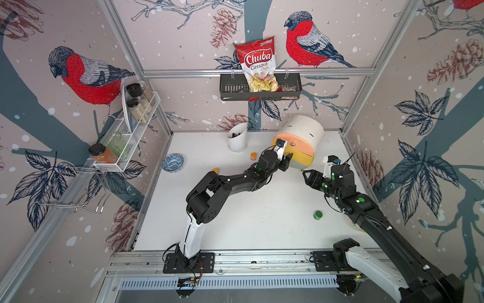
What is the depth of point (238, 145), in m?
1.081
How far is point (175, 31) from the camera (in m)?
0.818
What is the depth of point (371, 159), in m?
1.014
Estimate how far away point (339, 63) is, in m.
0.947
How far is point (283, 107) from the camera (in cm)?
117.1
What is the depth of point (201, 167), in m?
1.053
